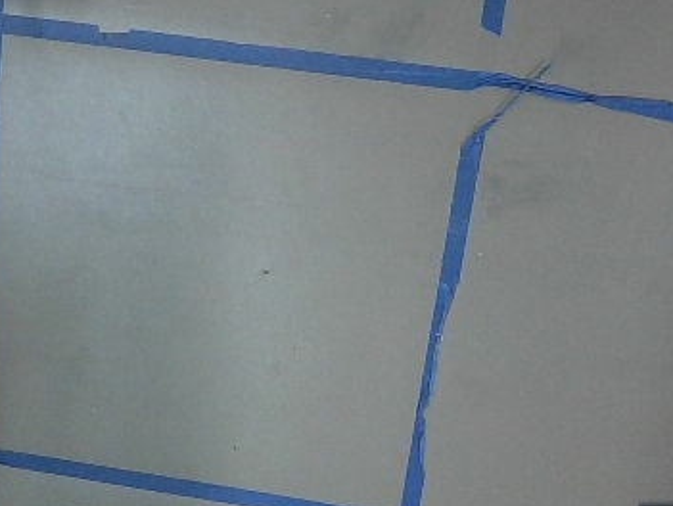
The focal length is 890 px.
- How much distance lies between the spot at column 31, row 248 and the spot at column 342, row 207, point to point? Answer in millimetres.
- 165 millimetres
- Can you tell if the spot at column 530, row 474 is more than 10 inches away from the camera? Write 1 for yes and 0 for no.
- 1
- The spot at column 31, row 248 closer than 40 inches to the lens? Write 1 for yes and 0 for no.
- 1
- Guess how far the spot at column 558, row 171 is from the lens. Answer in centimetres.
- 43.5 centimetres
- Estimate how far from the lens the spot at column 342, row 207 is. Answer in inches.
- 17.6 inches
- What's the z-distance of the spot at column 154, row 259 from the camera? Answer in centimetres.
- 45.9 centimetres
